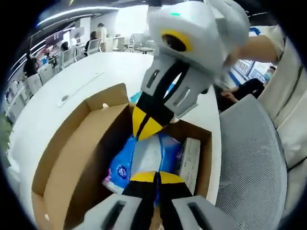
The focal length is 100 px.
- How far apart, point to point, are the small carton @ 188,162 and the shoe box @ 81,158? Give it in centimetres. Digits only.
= 15.9
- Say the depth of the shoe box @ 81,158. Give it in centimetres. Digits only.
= 10.5
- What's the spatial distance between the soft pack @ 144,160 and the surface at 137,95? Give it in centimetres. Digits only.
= 19.6
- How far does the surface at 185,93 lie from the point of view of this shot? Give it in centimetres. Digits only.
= 10.8
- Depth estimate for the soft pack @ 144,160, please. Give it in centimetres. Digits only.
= 12.8
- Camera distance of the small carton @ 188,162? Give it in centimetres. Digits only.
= 14.4
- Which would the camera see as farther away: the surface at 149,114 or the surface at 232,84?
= surface at 232,84
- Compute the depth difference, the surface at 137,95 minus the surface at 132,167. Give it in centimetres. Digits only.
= 14.4
